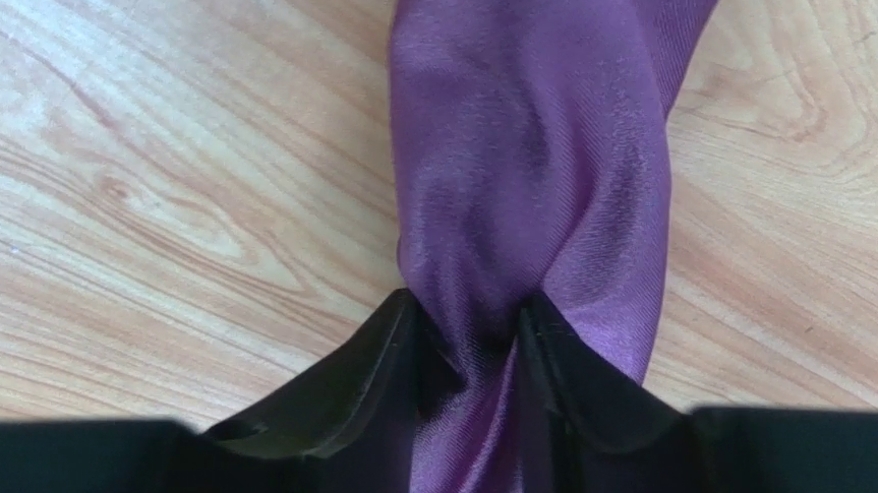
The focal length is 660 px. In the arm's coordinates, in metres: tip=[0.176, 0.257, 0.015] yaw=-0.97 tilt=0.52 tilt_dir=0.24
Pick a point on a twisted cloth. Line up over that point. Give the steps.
Twisted cloth: at (526, 129)
Spot straight below the gripper: (462, 307)
Error right in the image ≈ 0.012 m
Error up in the image ≈ 0.041 m
Image right, in the arm's axes = (cos(yaw), sin(yaw)) = (cos(-0.97), sin(-0.97)) = (0.565, -0.825)
Image up, in the arm's axes = (-sin(yaw), cos(yaw)) = (0.825, 0.565)
Move = error right × image right + error up × image up = 0.012 × (0.565, -0.825) + 0.041 × (0.825, 0.565) = (0.041, 0.013) m
New position = tip + move = (0.176, 0.257) + (0.041, 0.013) = (0.217, 0.270) m
Length of the move = √(0.041² + 0.013²) = 0.043 m
Lined up to begin with (within 0.02 m)? 0.043 ≥ 0.02, so no
